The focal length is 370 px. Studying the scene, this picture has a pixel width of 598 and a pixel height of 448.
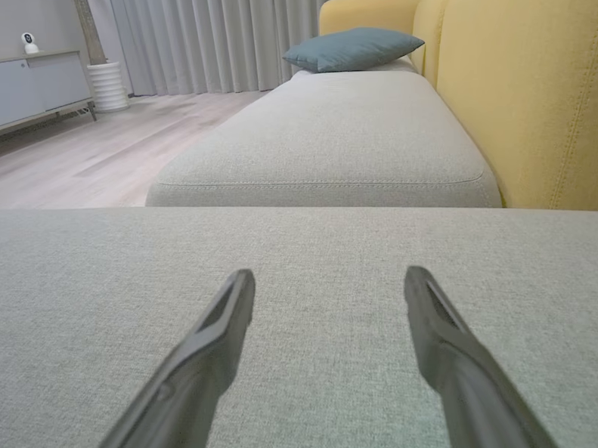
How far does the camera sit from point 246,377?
17.6 cm

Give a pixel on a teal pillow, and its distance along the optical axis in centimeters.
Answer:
[354,47], 153.0 centimeters

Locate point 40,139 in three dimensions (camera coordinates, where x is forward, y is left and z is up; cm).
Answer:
(255.3, 168.9, 55.1)

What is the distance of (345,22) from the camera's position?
2.578m

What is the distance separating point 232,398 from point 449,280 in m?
0.145

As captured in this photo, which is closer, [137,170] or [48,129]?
[137,170]

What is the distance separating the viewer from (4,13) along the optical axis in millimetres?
2607

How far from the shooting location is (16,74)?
2344mm

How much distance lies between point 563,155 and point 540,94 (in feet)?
0.269

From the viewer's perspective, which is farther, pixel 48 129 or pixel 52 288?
pixel 48 129

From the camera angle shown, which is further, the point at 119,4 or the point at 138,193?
the point at 119,4

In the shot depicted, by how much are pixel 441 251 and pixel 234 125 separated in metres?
0.597

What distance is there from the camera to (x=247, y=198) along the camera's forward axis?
55.9 cm

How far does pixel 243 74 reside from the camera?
3708 millimetres

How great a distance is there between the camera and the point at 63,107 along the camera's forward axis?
8.821 ft

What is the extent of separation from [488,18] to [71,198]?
60.78 inches

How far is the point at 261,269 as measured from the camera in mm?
258

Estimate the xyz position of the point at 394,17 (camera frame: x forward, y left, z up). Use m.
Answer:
(2.472, -0.624, 1.347)
